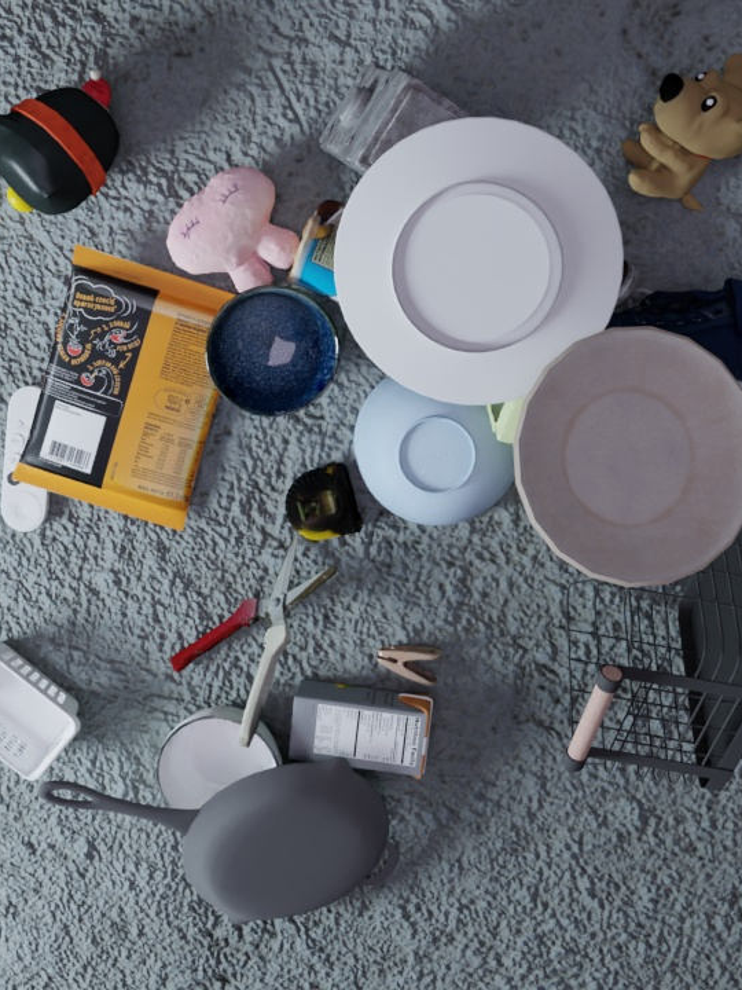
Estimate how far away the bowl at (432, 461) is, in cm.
108.7
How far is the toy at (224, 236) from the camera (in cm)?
108.4
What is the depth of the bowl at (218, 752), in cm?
117.1
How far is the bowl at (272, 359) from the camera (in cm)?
108.8
